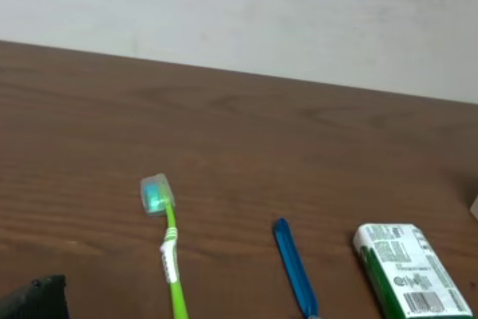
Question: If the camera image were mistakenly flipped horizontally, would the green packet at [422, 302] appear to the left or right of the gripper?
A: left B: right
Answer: A

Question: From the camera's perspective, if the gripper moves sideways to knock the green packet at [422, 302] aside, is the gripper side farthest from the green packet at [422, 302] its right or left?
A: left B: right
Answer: A

